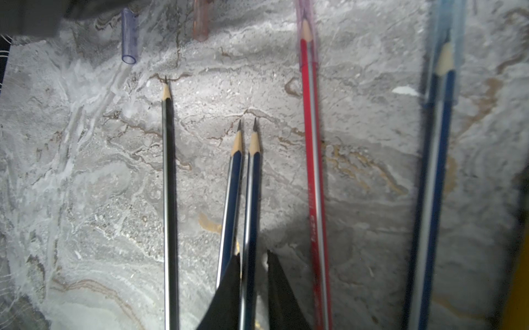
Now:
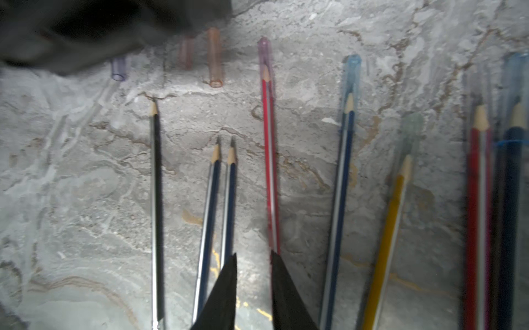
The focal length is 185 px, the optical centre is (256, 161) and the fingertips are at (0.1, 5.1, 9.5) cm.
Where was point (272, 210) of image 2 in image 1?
[317, 219]
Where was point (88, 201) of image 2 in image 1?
[102, 198]
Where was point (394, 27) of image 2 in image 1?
out of view
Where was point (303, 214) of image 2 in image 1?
[364, 228]
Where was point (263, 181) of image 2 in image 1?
[303, 180]
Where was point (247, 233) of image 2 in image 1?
[280, 250]
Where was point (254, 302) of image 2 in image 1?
out of view
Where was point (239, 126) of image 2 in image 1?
[268, 107]
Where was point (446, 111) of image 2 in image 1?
out of view
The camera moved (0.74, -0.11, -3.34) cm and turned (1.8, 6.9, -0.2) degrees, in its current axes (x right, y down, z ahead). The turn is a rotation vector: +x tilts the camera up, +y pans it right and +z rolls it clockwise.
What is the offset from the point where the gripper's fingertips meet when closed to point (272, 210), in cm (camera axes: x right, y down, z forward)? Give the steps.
Match in image 1: (317, 219)
Lens distortion: small
Corrected for the turn = (317, 219) rotated by (-1.8, -6.9, 0.2) degrees = (293, 224)
Disparity in x = 293 − 272 = 21 px
Pixels from centre = 293 − 256 = 37 px
Depth = (focal length × move right − pixels from centre × move ahead) ÷ disparity = (185 × 0.74 − 37 × (-3.34)) ÷ 21 = (136.9 − (-123.58)) ÷ 21 = 260.48 ÷ 21 = 12.4 cm
Right of the camera ≈ 1.1 cm
Down from the camera ≈ 3.1 cm
Offset = (right, down, depth) − fingertips = (1.1, 3.1, 12.4) − (0.1, 5.1, 9.5) = (1.0, -2.0, 2.9) cm
Between the fingers? no
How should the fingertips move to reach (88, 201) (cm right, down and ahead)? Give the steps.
Match in image 1: (102, 198)
Lens distortion: small
Corrected for the turn = (102, 198) rotated by (-1.8, -6.9, 0.2) degrees = (58, 208)
Disparity in x = 58 − 88 = -30 px
Pixels from centre = 58 − 256 = -198 px
Depth = (focal length × move right − pixels from centre × move ahead) ÷ disparity = (185 × 0.74 − (-198) × (-3.34)) ÷ (-30) = (136.9 − 661.32) ÷ (-30) = -524.42 ÷ (-30) = 17.5 cm
Right of the camera ≈ -15.9 cm
Down from the camera ≈ 3.5 cm
Offset = (right, down, depth) − fingertips = (-15.9, 3.5, 17.5) − (0.1, 5.1, 9.5) = (-16.0, -1.6, 8.0) cm
Between the fingers? no
